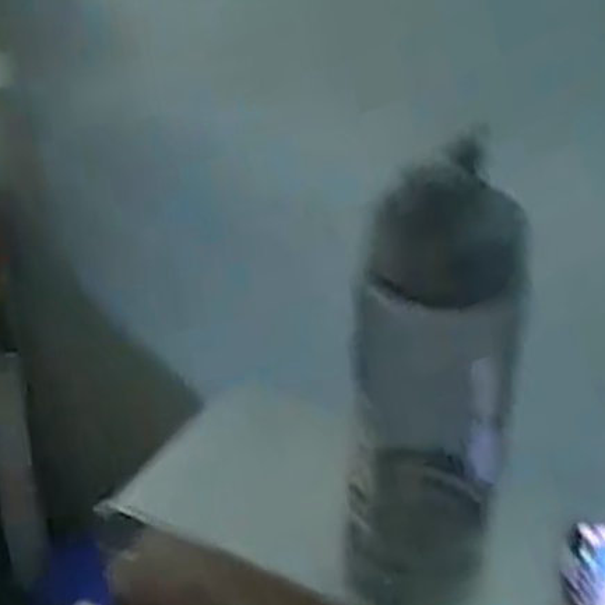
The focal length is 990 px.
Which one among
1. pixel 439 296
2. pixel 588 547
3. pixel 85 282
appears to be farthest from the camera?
pixel 85 282

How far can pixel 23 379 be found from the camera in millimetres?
1724

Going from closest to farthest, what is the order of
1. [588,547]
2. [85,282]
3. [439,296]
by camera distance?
[439,296] < [588,547] < [85,282]

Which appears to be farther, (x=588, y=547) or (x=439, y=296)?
(x=588, y=547)

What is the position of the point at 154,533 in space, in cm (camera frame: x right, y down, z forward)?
(-9.8, 15.2, 64.8)

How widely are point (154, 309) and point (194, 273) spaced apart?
0.12 metres

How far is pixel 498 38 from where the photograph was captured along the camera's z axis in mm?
1270

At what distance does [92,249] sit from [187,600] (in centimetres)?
109.4

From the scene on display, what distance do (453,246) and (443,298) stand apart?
0.03 m

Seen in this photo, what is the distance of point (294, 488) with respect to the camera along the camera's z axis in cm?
72.4

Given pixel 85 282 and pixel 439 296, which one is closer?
pixel 439 296

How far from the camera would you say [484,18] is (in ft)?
4.10

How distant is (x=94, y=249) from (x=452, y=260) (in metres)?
1.22

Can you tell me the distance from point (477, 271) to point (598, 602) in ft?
0.73

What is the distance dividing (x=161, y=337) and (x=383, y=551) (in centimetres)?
116.6

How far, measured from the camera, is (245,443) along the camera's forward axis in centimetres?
72.5

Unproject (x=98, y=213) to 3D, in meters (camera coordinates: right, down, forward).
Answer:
(-0.337, -0.148, 1.614)

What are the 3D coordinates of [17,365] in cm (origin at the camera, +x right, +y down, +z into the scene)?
(-50.0, 11.0, 170.5)

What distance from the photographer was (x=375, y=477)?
25.21 inches

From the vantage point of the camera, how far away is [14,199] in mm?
1609

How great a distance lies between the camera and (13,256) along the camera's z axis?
165.8 centimetres

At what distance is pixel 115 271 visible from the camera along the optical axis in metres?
1.69
